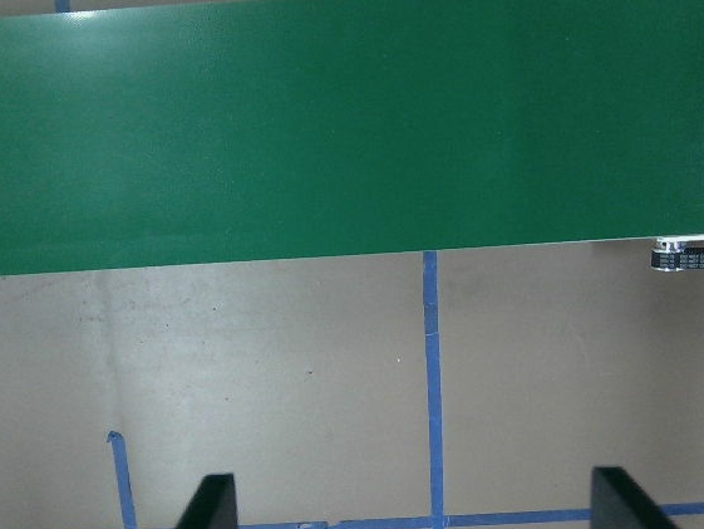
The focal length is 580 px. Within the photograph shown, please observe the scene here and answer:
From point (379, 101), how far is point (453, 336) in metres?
0.185

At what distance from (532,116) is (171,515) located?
39.9 cm

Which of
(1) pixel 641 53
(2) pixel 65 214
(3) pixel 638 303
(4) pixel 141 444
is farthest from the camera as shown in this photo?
(4) pixel 141 444

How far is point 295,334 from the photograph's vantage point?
1.431ft

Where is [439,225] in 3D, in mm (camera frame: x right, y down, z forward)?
(52, -23, 347)

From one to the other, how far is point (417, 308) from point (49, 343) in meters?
0.277

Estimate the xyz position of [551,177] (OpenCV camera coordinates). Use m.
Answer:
(0.117, -0.051, 0.340)

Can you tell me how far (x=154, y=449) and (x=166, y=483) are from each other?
1.16 inches

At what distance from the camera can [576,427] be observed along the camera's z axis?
44.1 cm

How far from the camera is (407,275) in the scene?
426 mm

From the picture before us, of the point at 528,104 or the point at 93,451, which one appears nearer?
the point at 528,104

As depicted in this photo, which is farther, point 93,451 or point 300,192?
point 93,451

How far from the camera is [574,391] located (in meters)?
0.437

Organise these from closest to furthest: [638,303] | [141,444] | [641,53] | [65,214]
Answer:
1. [641,53]
2. [65,214]
3. [638,303]
4. [141,444]

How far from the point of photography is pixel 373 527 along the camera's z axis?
460 millimetres

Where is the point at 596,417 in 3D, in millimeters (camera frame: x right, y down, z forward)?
(187, 117, 440)

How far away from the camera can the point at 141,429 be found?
45.3 centimetres

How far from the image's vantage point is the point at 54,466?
0.460 m

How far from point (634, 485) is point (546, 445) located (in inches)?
13.28

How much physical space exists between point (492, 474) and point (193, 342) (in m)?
0.251

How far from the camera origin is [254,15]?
0.335 metres

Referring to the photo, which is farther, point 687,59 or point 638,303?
point 638,303

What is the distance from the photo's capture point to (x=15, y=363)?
17.58 inches
